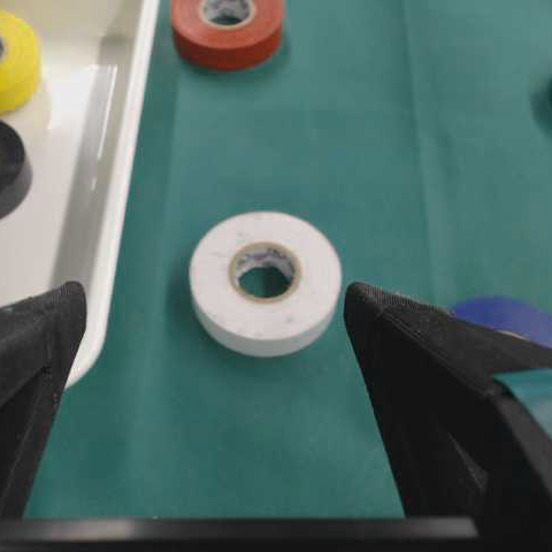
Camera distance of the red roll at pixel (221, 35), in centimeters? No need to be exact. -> 46
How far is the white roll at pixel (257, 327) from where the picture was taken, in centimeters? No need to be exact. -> 35
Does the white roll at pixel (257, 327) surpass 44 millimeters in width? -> Yes.
